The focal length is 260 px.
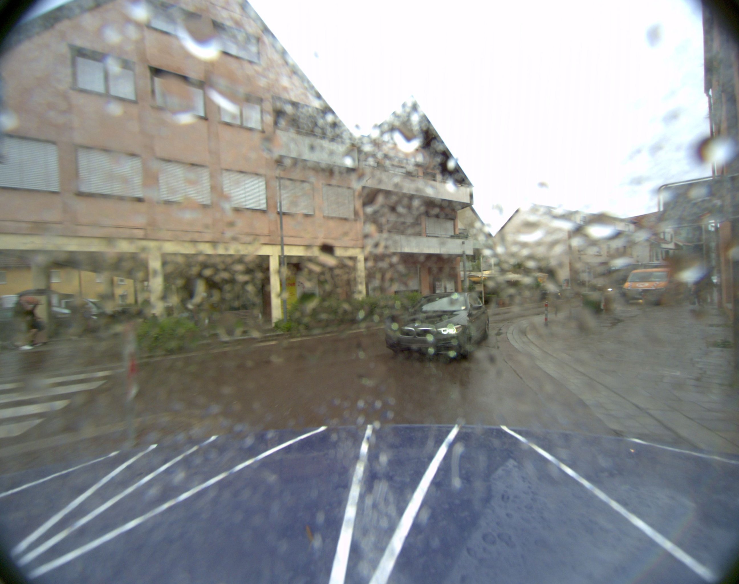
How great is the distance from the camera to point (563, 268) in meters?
27.3

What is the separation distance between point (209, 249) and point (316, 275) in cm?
551

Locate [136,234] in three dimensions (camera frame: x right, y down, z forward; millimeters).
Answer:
(-7924, -2050, 8767)

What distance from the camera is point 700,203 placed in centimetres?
369

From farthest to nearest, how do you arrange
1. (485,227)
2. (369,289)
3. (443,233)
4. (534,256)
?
(485,227) > (534,256) > (443,233) > (369,289)

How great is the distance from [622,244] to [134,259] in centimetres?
4564

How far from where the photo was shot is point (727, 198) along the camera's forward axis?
3.56 meters

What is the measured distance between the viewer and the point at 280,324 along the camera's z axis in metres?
10.3

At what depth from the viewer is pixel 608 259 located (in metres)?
30.0

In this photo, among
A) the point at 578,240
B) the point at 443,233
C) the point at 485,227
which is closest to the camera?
the point at 443,233

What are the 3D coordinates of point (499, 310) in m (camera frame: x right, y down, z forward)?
(8.80, 1.05, 17.76)

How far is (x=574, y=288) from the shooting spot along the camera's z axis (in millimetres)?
26508

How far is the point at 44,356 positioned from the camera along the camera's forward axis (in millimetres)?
9078

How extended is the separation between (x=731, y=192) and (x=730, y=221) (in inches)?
15.6

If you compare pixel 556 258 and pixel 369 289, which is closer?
pixel 369 289

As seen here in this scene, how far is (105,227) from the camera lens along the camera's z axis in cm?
846

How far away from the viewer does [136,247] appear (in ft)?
29.0

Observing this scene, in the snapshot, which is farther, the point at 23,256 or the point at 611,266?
the point at 611,266

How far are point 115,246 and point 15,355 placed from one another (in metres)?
4.40

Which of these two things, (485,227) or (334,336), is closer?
(334,336)

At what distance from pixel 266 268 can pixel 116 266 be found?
19.8ft

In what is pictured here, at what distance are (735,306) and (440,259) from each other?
593 inches

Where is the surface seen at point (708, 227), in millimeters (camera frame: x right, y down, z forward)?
(4777, -954, 3672)
